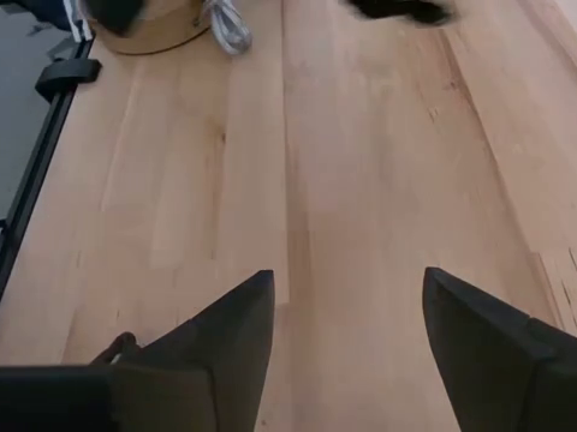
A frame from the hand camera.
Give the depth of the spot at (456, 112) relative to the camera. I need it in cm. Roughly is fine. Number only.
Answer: 27
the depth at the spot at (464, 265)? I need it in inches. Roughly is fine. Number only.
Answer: 8
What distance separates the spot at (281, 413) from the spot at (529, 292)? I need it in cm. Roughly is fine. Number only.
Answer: 15
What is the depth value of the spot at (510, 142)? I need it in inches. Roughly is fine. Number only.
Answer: 10
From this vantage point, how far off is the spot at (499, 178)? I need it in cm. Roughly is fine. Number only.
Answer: 24
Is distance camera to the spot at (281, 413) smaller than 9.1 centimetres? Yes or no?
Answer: No
